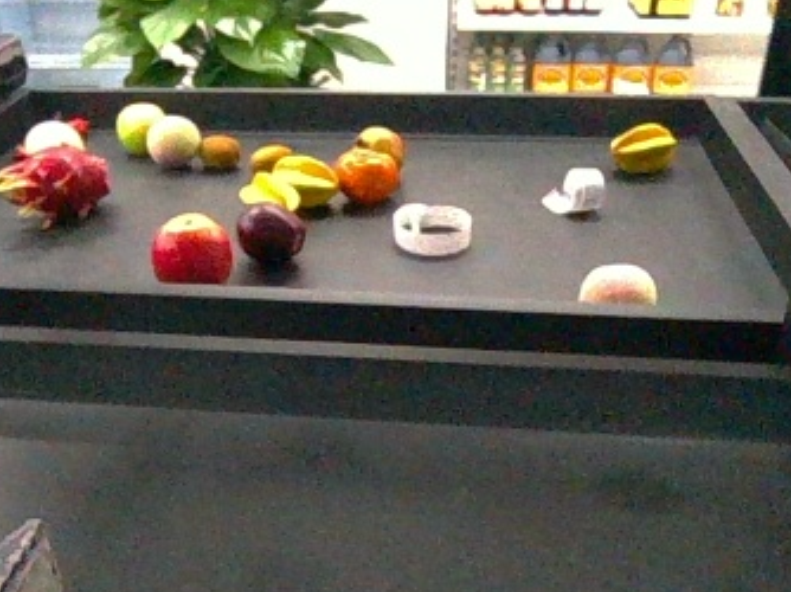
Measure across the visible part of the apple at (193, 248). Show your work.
True span ≈ 8.9 cm
Endpoints: (152, 248), (230, 248)
Apparent span = 230 − 152 = 78 px
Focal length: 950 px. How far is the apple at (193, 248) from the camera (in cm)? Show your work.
Distance from the camera = focal length × true span ÷ apparent span = 950 × 8.9 ÷ 78 = 108.4 cm
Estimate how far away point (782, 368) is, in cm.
83.2
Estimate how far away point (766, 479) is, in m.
0.798
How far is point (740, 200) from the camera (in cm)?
126.5
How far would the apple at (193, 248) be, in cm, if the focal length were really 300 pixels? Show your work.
Distance from the camera = focal length × true span ÷ apparent span = 300 × 8.9 ÷ 78 = 34.2 cm
